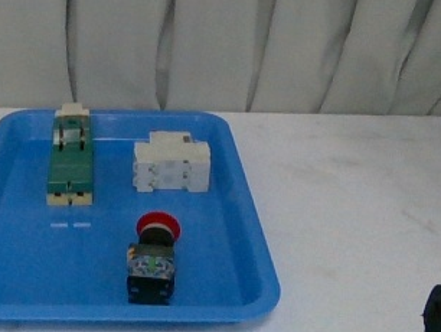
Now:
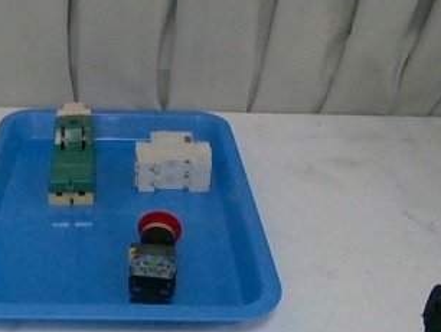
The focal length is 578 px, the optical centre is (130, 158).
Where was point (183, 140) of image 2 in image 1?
[182, 140]
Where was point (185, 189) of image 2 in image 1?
[183, 190]
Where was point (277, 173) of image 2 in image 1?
[276, 173]
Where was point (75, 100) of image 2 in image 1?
[74, 100]
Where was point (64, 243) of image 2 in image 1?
[62, 244]
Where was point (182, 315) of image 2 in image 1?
[180, 316]
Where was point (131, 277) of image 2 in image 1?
[130, 278]
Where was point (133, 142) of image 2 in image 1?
[131, 142]
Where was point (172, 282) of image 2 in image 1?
[170, 282]
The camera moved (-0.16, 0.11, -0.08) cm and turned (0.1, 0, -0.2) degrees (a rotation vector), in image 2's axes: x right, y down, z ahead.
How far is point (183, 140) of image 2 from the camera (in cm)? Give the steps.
Match in image 1: (182, 140)
Lens distortion: small
Without the rotation = (182, 140) rotated by (-0.1, 0, 0.2) degrees = (182, 141)
Parallax in x = 182 − 183 = -1 px, too small to triangulate
Depth by eye ≈ 60.6 cm
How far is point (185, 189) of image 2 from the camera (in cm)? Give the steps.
Match in image 1: (183, 190)
Lens distortion: small
Without the rotation = (183, 190) rotated by (-0.1, 0, 0.2) degrees = (183, 191)
Parallax in x = 183 − 185 = -2 px, too small to triangulate
Depth by eye ≈ 59.2 cm
